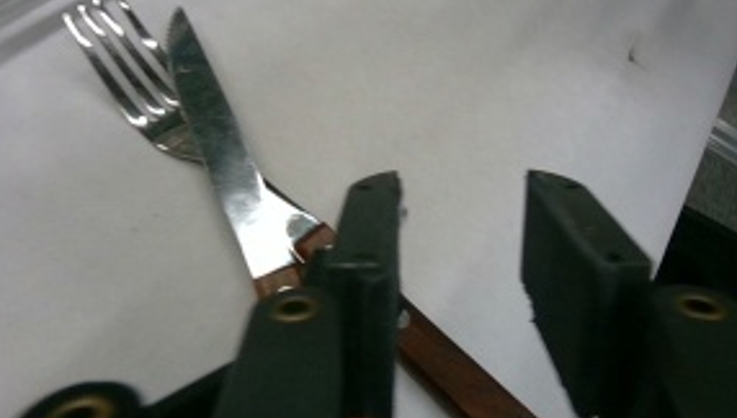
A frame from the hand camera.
Would you say the knife near x=222, y=143 sits under 0.39 meters away from the camera?
Answer:
Yes
Would you say the point at x=27, y=259 sits under 0.08 meters away from the camera?
Answer:
No
Would you say the fork near x=119, y=63 sits under 0.4 meters away from the camera?
Answer:
Yes
Would you say the point at x=390, y=32 sits under 0.092 meters away from the camera?
Answer:
No
Would you say the point at x=359, y=272 sits under 0.04 meters away from the camera?
Answer:
No
